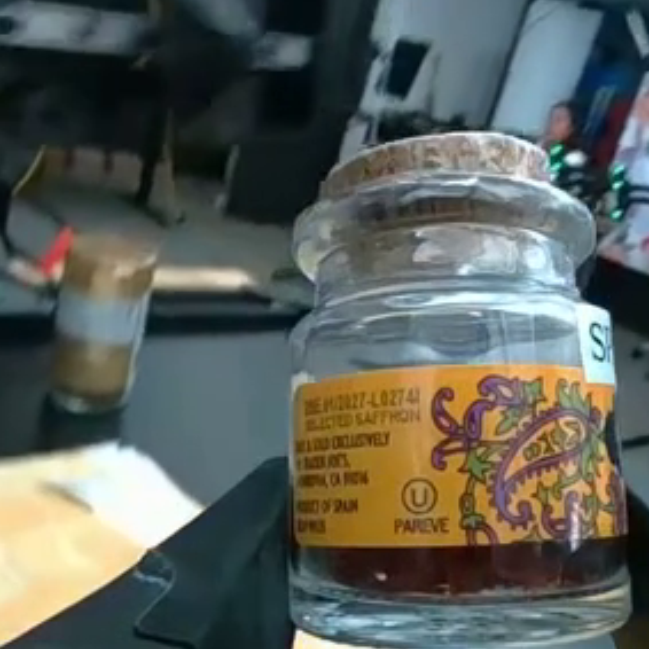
The physical length of the orange patterned label comes to roughly 3.8 cm.
From the viewpoint of this photo, the orange patterned label is 8.0 cm away.
The real width of the orange patterned label is roughly 1.9 cm.
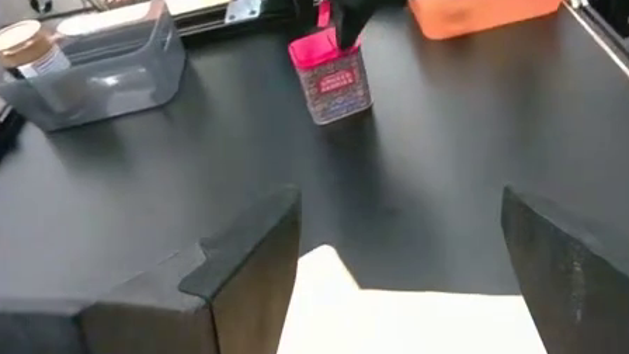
The physical length of the small spice jar at x=332, y=70 comes to roughly 9.2 cm.
From the viewpoint of this photo, the small spice jar at x=332, y=70 is 44.3 cm away.
The real width of the small spice jar at x=332, y=70 is roughly 6.3 cm.
